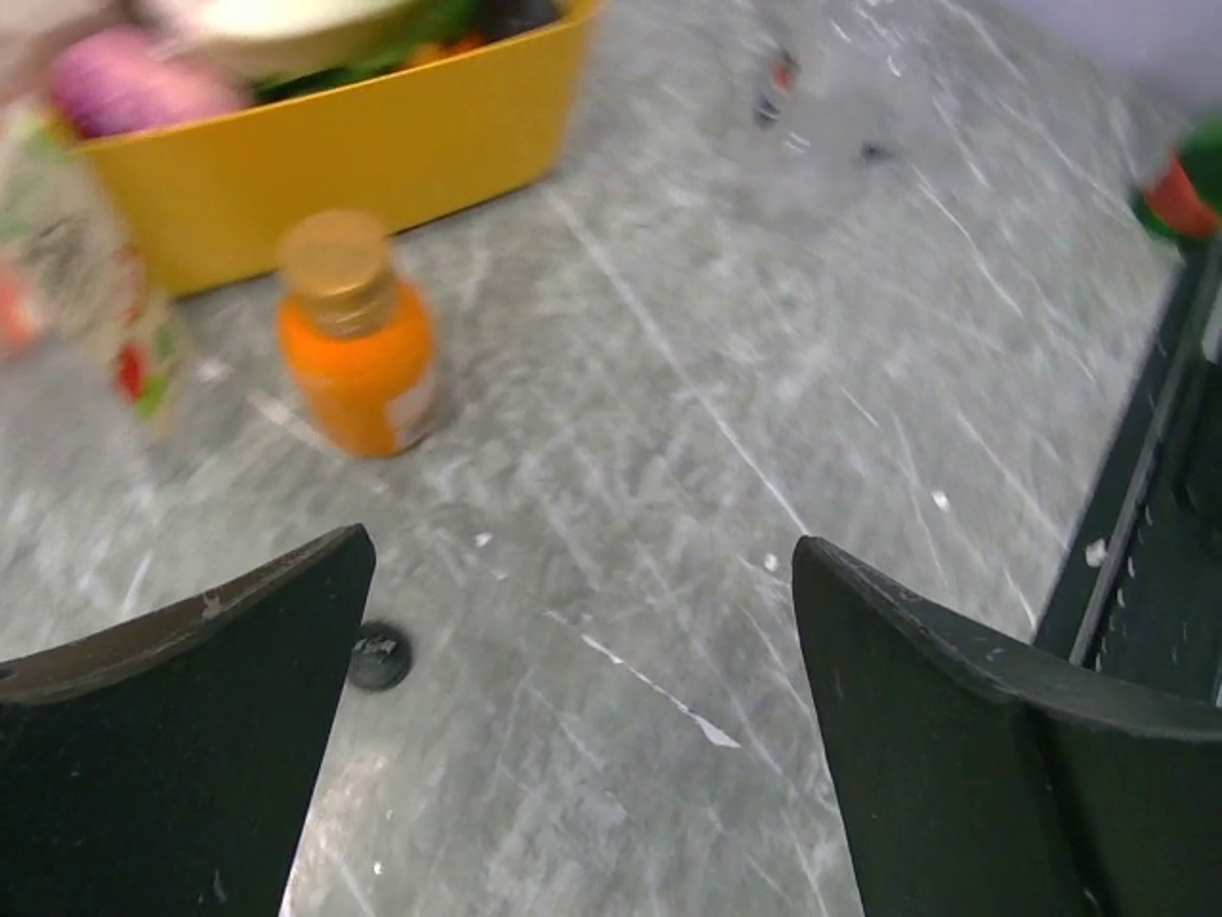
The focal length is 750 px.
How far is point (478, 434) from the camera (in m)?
0.376
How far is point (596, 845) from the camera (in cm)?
31.3
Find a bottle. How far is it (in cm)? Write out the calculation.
Location: (358, 342)
Opposite edges: (287, 359), (425, 308)
Size in pixels = sqrt((425 - 287)**2 + (359 - 308)**2) = 147 px
Actual size ~ 5.7 cm
Depth = focal length * actual size / size in pixels = 750 * 5.7 / 147 = 29.1 cm
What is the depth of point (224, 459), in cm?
35.1
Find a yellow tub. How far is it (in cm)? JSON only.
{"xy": [417, 144], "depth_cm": 34.7}
